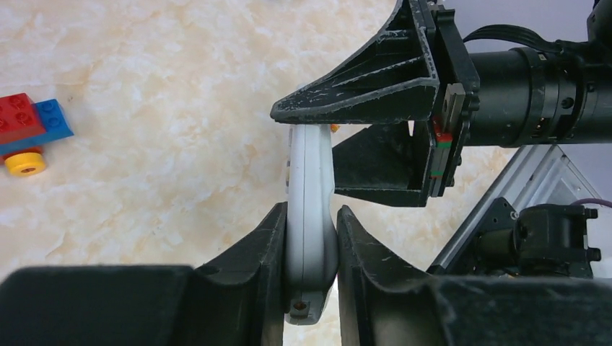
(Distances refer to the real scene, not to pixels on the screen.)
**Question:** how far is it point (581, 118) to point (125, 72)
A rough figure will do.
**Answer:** Estimated: 43 centimetres.

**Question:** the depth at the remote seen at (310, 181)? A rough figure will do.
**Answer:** Roughly 13 centimetres from the viewpoint.

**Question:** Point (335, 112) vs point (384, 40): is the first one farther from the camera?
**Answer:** No

